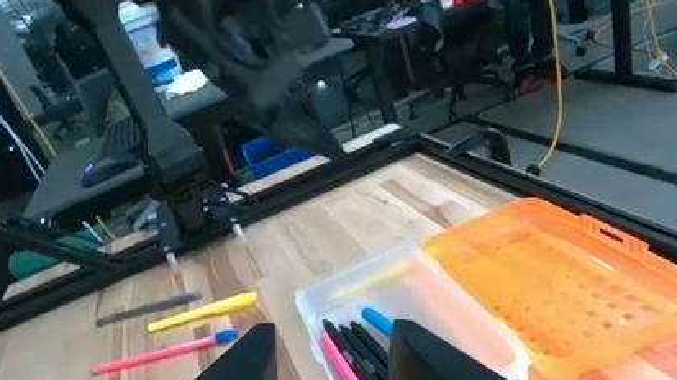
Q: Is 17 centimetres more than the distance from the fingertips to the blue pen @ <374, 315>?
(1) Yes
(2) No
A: (2) No
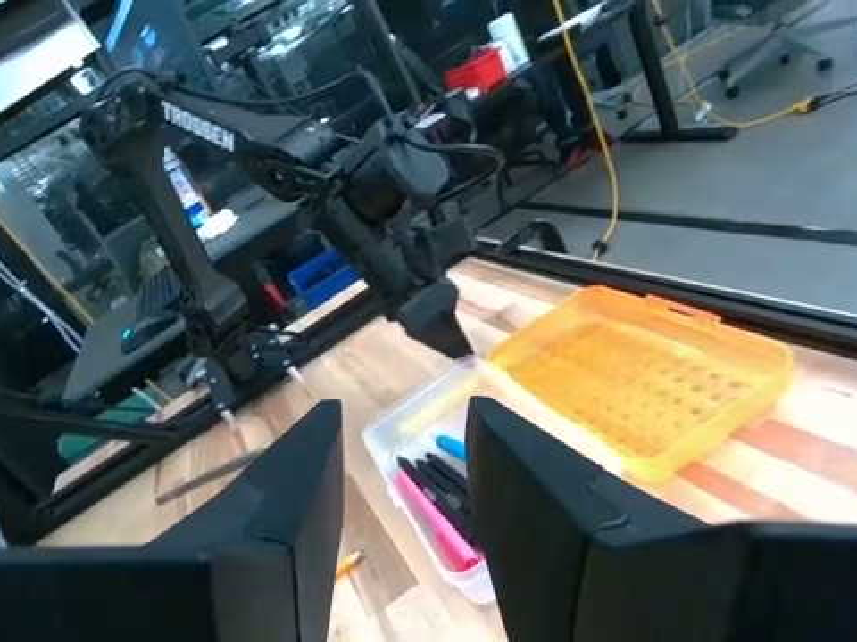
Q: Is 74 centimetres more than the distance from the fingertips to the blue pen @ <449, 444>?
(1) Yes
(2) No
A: (1) Yes
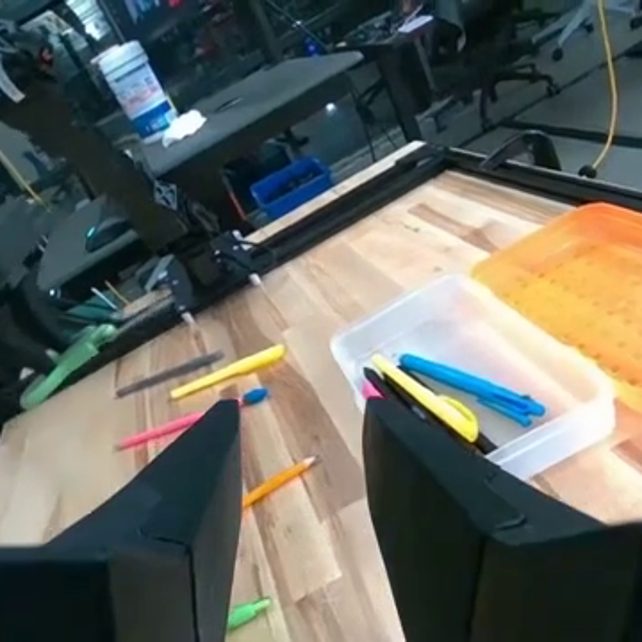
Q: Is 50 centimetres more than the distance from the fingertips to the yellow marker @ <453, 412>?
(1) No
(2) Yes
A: (2) Yes
